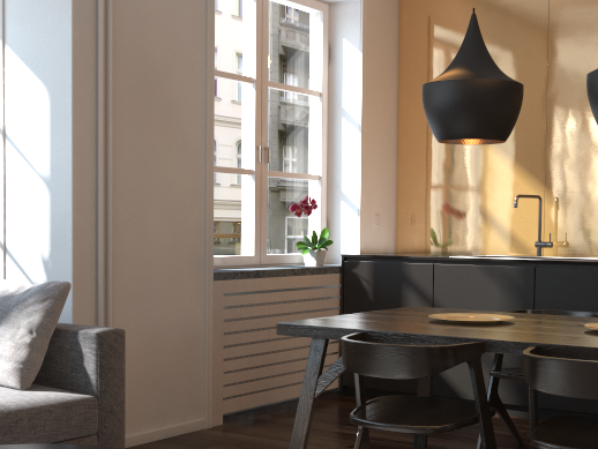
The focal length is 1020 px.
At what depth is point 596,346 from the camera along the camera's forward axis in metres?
3.28

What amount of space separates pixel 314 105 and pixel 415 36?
71.9ft

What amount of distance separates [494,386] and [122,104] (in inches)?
85.4

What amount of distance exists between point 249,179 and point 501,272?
36.2 feet

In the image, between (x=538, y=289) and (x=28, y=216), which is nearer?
(x=28, y=216)

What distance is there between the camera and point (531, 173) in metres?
6.32

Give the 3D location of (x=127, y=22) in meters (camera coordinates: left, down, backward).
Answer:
(0.79, -0.94, -4.84)

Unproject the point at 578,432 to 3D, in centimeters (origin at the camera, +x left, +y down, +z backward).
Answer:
(-91, 68, -327)

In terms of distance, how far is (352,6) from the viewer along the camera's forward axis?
6.54m

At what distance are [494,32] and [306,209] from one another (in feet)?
5.53

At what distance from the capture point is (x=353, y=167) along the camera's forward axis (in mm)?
6524

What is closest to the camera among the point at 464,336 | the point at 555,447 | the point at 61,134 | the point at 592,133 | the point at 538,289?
the point at 555,447

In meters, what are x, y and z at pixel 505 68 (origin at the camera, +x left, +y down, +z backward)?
(-1.30, -0.98, -6.43)

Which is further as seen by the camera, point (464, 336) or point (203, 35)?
point (203, 35)

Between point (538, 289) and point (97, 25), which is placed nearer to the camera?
point (97, 25)

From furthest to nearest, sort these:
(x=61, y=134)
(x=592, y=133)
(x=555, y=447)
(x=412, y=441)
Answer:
(x=592, y=133) > (x=412, y=441) > (x=61, y=134) > (x=555, y=447)

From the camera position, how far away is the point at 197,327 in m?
5.25

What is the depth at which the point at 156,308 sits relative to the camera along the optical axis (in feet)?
16.4

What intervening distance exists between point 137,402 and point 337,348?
1.73 m

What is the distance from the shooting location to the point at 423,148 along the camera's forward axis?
6767 mm

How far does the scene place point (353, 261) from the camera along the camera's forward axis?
624cm

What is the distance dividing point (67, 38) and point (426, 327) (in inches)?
80.9

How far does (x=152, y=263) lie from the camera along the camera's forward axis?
498 cm
